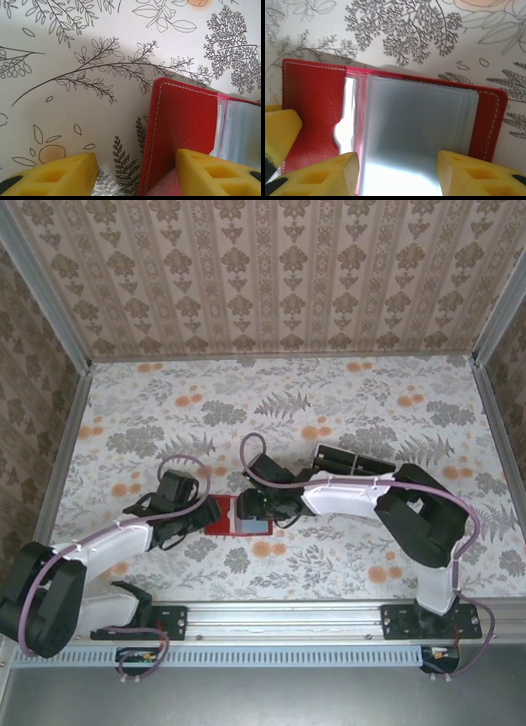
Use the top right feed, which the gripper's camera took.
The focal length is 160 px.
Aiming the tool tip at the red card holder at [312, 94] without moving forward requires 3 inches to the left and 1 inch up.
